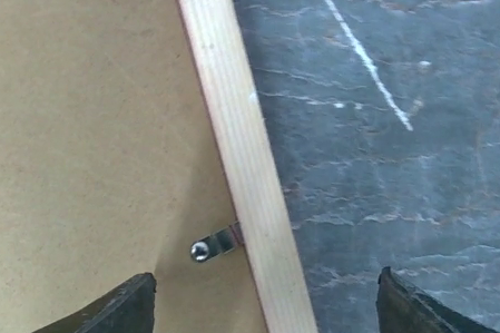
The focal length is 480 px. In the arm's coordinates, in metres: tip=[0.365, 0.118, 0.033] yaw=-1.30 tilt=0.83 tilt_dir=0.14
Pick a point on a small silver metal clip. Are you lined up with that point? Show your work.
Small silver metal clip: at (225, 241)
Spot straight below the gripper: (264, 281)
Error right in the image ≈ -0.011 m
Error up in the image ≈ 0.011 m
Image right, in the arm's axes = (cos(yaw), sin(yaw)) = (cos(-1.30), sin(-1.30)) = (0.267, -0.964)
Image up, in the arm's axes = (-sin(yaw), cos(yaw)) = (0.964, 0.267)
Move = error right · image right + error up · image up = -0.011 · (0.267, -0.964) + 0.011 · (0.964, 0.267) = (0.008, 0.014) m
Target = tip + move = (0.365, 0.118) + (0.008, 0.014) = (0.373, 0.132) m
Distance to move = √(0.008² + 0.014²) = 0.016 m
Lined up (within 0.02 m)? 0.016 < 0.02, so yes
